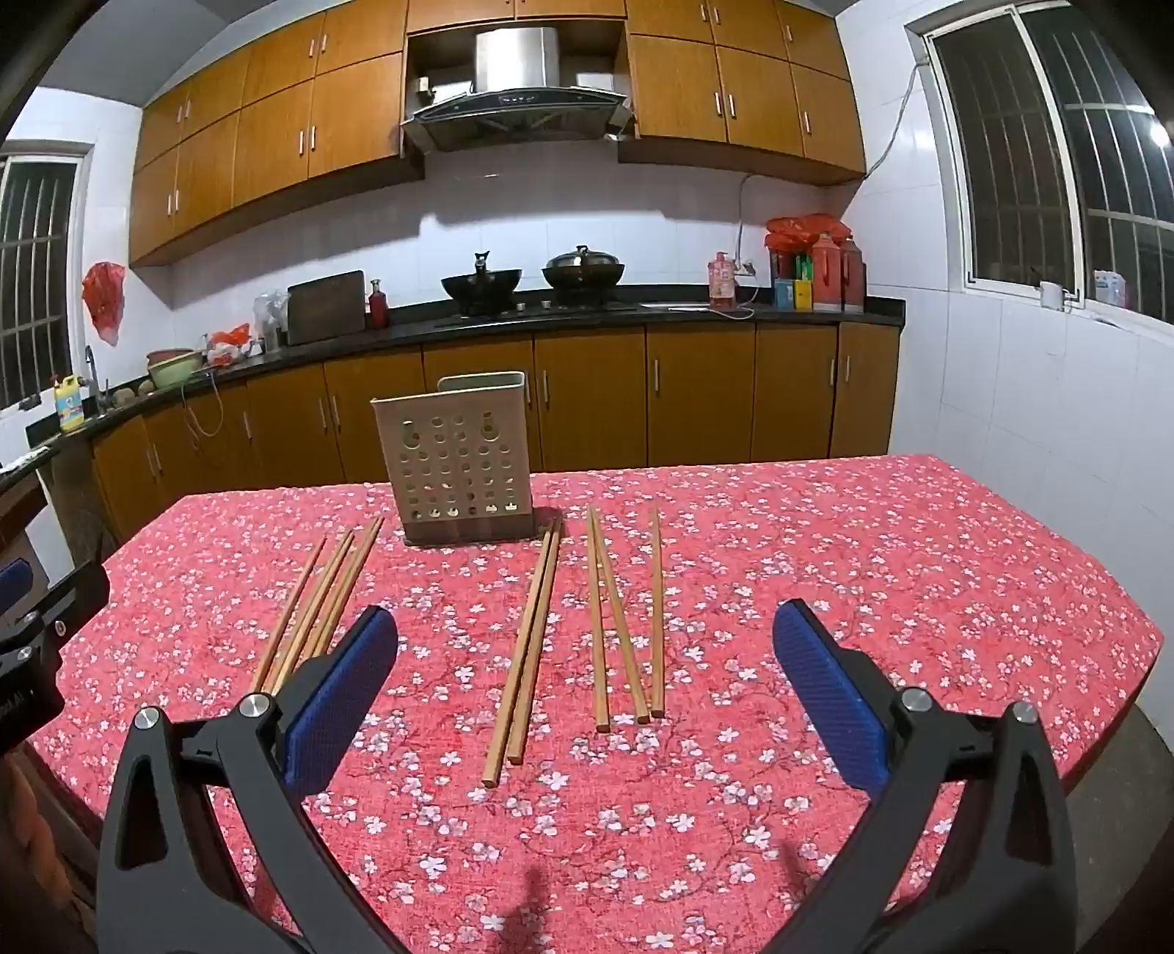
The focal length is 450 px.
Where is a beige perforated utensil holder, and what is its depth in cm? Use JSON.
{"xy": [454, 445], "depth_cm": 37.8}
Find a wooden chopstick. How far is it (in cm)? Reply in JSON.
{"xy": [523, 707], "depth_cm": 23.5}
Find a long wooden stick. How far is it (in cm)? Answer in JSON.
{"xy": [605, 561], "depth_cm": 36.8}
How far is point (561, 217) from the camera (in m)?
1.80
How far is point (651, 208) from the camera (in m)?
1.82
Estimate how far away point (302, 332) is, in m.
1.77
